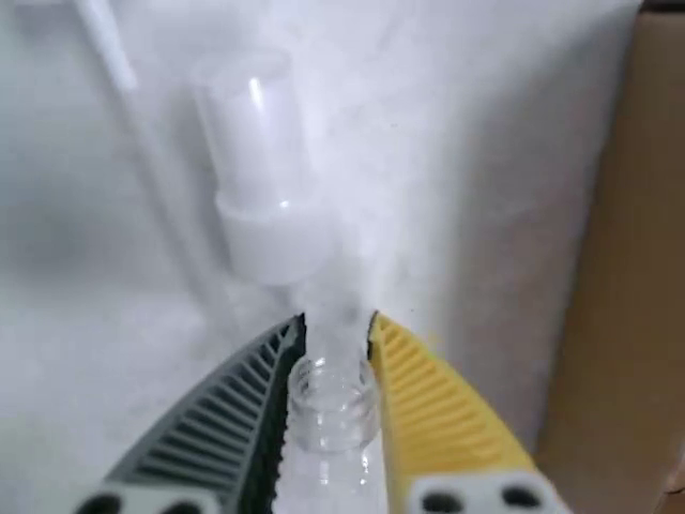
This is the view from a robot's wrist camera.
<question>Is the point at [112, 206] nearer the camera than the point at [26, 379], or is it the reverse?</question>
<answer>point at [112, 206]</answer>
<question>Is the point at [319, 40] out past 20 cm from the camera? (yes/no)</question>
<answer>No</answer>
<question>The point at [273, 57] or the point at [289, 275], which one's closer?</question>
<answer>point at [273, 57]</answer>
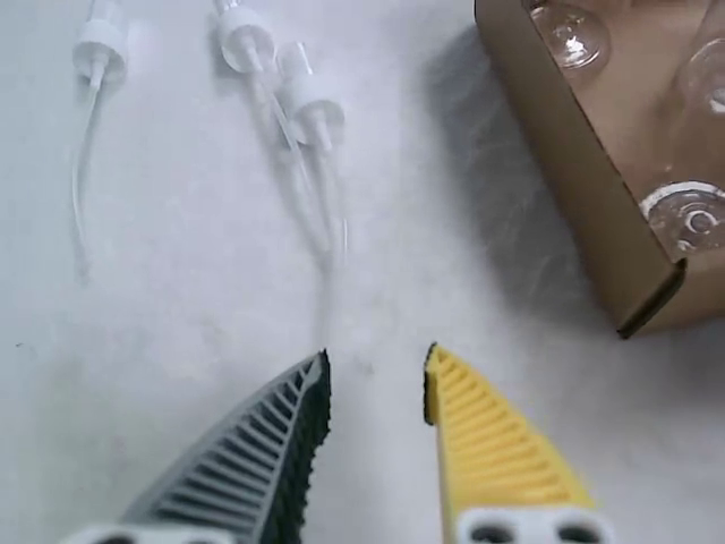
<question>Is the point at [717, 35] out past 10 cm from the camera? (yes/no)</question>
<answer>Yes</answer>
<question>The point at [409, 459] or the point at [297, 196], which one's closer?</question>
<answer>point at [409, 459]</answer>
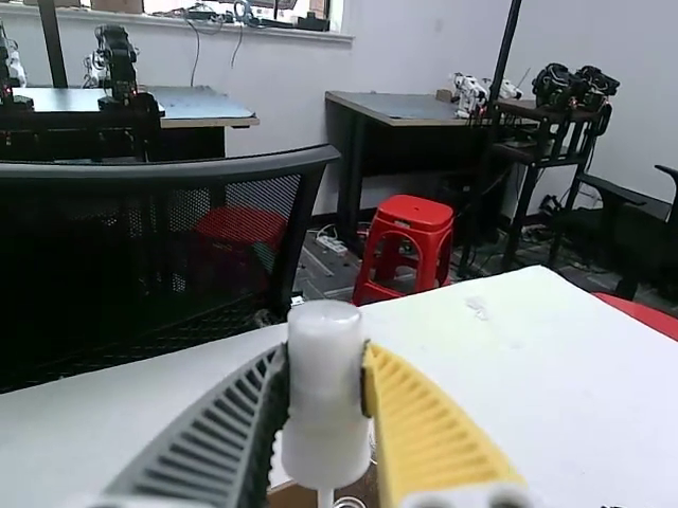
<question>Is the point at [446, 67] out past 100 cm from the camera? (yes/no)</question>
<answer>Yes</answer>
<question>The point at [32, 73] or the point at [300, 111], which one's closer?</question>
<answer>point at [32, 73]</answer>
